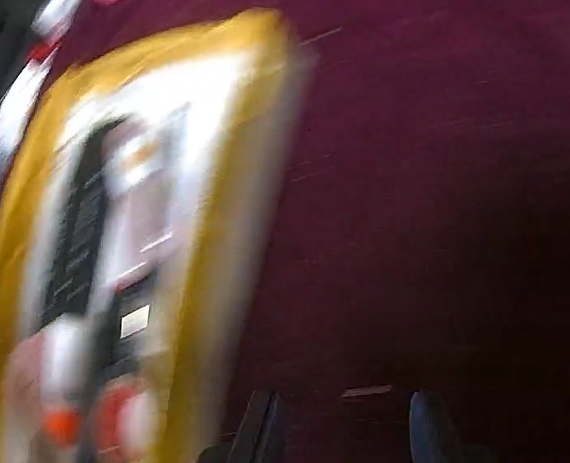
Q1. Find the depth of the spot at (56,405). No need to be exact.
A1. 0.25 m, roughly.

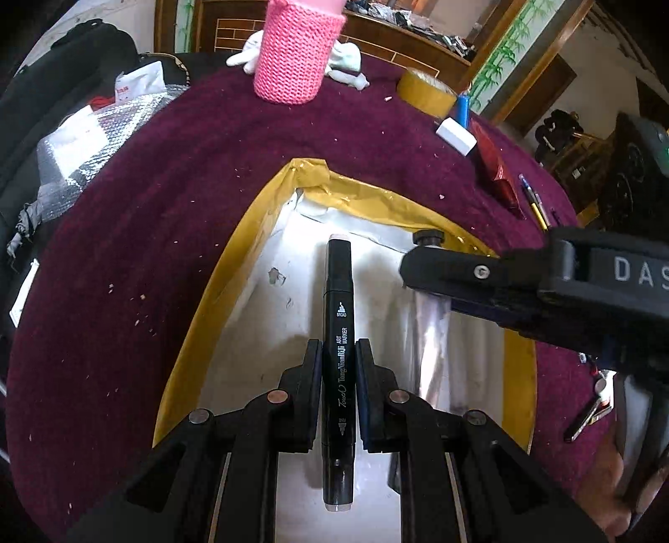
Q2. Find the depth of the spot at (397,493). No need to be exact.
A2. 0.11 m, roughly.

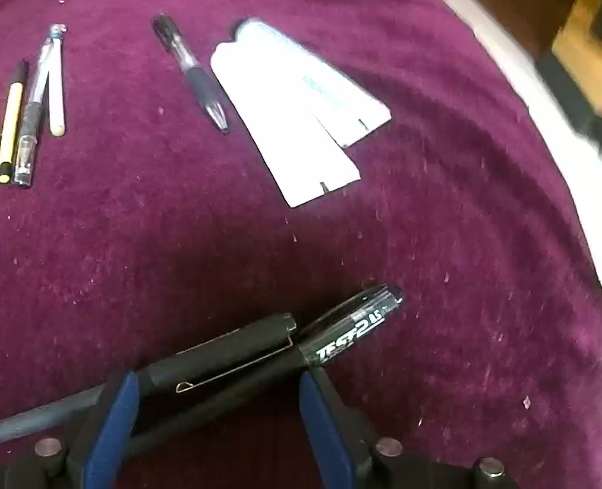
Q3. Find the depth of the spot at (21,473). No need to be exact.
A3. 0.05 m, roughly.

